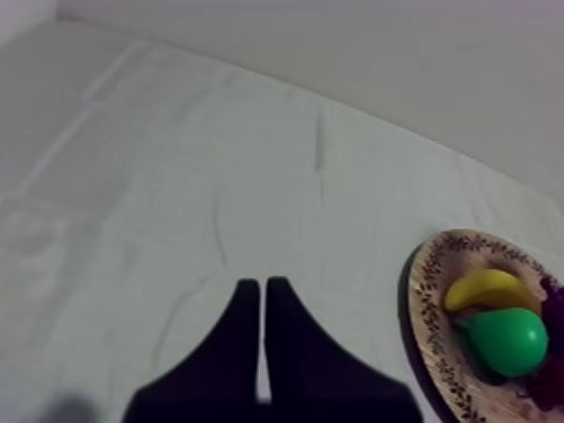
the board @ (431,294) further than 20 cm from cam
yes

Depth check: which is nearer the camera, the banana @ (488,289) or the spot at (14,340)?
spot at (14,340)

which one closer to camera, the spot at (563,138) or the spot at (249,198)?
spot at (249,198)

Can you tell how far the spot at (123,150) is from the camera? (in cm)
44

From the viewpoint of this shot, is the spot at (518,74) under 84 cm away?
yes

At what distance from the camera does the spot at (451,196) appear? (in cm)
58

